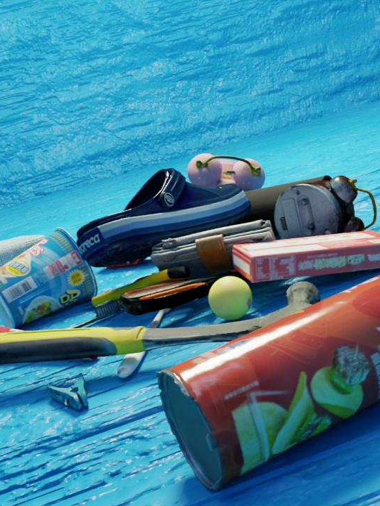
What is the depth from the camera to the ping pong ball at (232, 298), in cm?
59.0
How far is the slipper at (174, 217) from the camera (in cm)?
76.0
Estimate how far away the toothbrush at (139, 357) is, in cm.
60.3
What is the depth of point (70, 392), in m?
0.503
